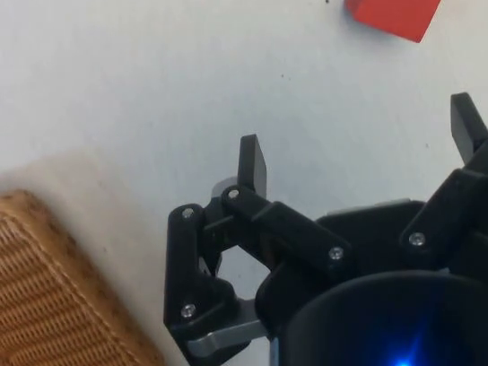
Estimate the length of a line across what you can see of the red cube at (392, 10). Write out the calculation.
True size: about 5.9 cm
Opposite edges: (346, 10), (435, 10)
Size in pixels = 435 - 346 = 89 px
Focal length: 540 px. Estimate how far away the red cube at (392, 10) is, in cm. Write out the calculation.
Distance = focal length * true size / size in pixels = 540 * 5.9 / 89 = 35.8 cm
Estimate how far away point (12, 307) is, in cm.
50.8
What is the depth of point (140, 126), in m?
0.437
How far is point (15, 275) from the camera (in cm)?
48.8
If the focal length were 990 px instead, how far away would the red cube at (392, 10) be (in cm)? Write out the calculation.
Distance = focal length * true size / size in pixels = 990 * 5.9 / 89 = 65.6 cm
